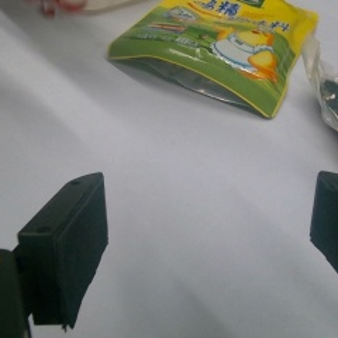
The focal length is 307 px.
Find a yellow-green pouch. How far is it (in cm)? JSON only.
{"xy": [216, 48], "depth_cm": 23.8}
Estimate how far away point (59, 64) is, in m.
0.249
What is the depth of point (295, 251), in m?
0.161
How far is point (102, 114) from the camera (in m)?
0.215
